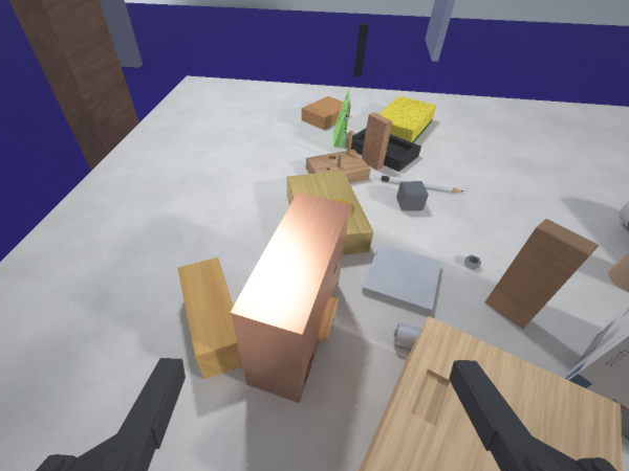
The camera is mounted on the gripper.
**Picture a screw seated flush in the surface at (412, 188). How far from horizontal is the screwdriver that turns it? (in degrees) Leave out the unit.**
88

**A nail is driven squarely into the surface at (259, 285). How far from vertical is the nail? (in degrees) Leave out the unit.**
0

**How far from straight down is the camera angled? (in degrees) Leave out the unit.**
46

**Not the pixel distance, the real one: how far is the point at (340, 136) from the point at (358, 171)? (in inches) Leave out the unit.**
3

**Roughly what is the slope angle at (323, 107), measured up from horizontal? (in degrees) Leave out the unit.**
0

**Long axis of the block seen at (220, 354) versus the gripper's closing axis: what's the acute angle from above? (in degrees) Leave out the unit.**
69

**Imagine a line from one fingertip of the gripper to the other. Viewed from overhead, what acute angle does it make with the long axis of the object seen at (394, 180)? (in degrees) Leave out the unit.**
16

